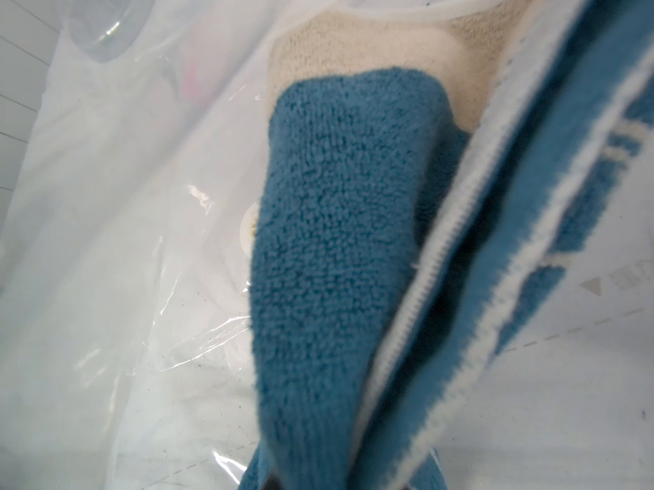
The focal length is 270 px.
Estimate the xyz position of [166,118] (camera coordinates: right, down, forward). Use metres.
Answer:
(-0.184, -0.136, 0.323)

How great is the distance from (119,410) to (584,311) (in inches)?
15.30

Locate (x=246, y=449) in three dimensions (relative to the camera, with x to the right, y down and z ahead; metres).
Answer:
(-0.063, 0.150, 0.218)

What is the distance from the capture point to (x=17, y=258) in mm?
395

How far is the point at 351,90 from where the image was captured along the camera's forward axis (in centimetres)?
7.0

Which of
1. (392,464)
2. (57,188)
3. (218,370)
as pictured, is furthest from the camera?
(57,188)

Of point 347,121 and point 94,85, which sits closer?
point 347,121

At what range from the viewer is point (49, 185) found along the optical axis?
0.395 metres

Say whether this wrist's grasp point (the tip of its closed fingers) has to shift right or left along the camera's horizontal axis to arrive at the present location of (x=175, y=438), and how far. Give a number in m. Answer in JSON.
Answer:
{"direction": "left", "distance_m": 0.136}

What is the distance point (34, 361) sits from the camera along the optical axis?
1.121 feet

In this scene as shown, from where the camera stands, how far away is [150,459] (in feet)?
0.827

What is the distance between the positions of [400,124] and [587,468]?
19.8 cm

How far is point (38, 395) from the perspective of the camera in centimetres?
32.8

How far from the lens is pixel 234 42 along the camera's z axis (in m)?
0.302

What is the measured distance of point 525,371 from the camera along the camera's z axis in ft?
0.518

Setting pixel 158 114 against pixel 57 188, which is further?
pixel 57 188

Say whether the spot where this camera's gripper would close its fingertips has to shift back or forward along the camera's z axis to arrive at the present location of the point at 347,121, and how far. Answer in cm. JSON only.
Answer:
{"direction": "back", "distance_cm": 2.8}

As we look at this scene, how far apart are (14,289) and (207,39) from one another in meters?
0.400

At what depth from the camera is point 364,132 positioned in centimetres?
6.7

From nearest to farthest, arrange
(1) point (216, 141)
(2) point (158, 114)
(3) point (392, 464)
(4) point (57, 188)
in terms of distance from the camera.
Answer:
(3) point (392, 464)
(1) point (216, 141)
(2) point (158, 114)
(4) point (57, 188)

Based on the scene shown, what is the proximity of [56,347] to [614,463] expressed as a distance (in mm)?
502

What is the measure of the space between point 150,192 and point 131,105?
0.126 m

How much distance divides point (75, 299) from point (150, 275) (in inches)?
4.85

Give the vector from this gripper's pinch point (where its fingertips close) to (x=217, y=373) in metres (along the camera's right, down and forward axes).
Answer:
(-0.098, 0.052, 0.145)

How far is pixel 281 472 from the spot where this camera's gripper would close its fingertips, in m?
0.047

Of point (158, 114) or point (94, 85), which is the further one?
point (94, 85)

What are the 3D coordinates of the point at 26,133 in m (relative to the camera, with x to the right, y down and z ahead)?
(-0.487, -0.169, 0.465)
